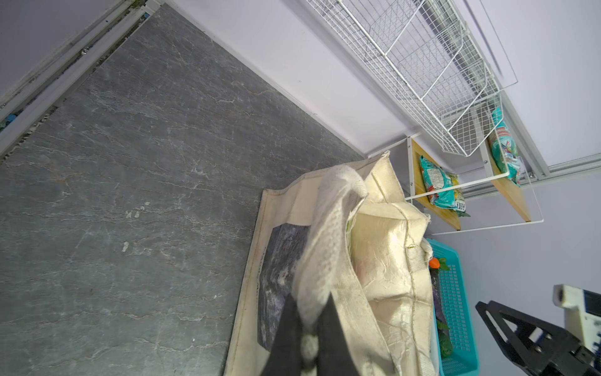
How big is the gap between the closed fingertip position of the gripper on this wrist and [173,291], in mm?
350

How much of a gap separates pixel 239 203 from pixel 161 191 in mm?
142

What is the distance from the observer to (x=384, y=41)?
47.5cm

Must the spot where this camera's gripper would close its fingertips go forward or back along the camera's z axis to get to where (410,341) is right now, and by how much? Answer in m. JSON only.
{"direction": "forward", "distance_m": 0.181}

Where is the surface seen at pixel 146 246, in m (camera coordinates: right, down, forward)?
(-0.256, 0.093, 0.343)

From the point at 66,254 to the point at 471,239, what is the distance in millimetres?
1120

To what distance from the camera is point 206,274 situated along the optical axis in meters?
0.381

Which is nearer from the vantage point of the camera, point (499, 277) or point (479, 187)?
point (499, 277)

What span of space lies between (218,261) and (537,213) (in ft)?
3.226

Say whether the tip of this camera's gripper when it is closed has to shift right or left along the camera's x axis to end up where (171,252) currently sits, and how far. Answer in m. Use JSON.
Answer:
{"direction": "left", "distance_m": 0.226}

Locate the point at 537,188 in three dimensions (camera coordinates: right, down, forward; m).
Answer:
(0.802, 0.011, 0.723)

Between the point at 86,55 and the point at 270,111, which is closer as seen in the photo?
the point at 86,55

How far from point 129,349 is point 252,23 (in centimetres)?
63.2

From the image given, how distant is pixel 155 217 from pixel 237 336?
24.5cm

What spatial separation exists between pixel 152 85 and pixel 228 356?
49.5 cm

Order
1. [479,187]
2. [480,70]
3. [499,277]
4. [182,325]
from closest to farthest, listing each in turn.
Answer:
1. [182,325]
2. [480,70]
3. [499,277]
4. [479,187]

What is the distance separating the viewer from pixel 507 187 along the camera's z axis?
51.2 centimetres

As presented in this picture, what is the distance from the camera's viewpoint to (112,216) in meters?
0.328

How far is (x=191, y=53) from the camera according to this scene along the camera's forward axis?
1.582 ft

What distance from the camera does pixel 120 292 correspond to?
0.310m

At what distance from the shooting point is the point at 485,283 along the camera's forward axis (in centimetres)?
73.9

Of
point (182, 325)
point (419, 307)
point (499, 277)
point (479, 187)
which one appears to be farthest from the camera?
point (479, 187)

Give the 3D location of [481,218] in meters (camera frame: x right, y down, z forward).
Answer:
(0.691, 0.121, 0.821)

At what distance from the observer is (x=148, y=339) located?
1.030ft

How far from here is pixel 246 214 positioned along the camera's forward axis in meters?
0.456

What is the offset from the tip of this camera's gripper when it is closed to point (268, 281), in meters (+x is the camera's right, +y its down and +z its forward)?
(-0.056, 0.092, 0.241)

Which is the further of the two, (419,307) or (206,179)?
(206,179)
